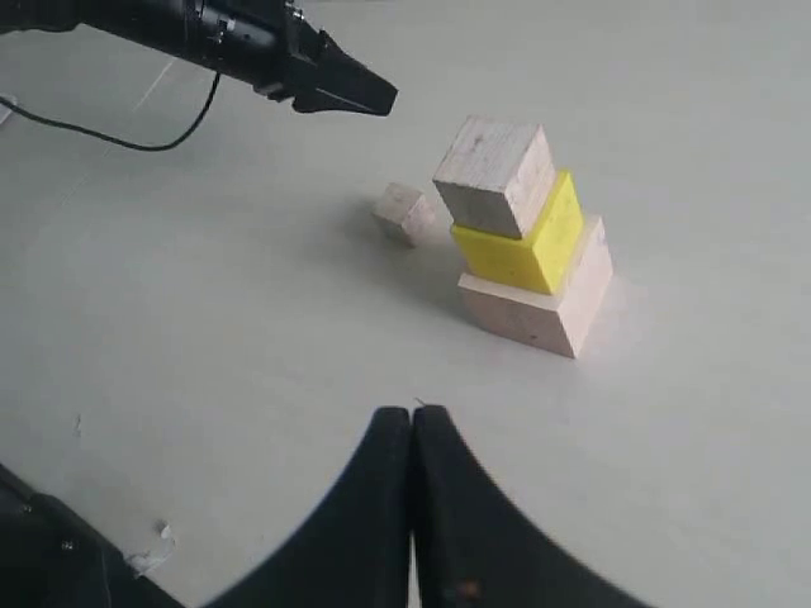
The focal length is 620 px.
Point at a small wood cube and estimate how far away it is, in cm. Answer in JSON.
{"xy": [494, 177], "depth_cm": 35.0}
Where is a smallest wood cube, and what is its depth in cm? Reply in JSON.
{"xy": [403, 214], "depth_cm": 57.6}
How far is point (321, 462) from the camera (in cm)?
51.7
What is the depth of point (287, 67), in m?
0.443
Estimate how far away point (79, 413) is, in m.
0.651
